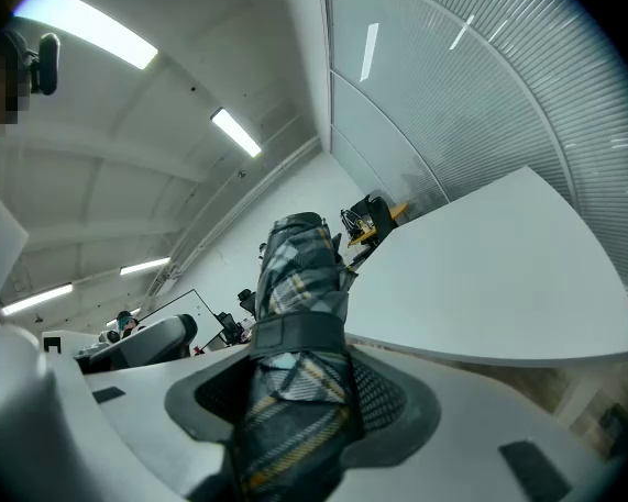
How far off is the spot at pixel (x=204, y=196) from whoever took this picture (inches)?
139.6 in
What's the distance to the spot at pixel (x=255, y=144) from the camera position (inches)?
89.0 in
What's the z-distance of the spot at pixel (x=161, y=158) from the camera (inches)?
78.0 in
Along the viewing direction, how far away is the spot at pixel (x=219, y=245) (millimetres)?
4011 mm
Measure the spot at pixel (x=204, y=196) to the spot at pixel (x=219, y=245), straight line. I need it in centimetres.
133.2 cm
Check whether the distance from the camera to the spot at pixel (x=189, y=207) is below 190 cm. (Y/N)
N
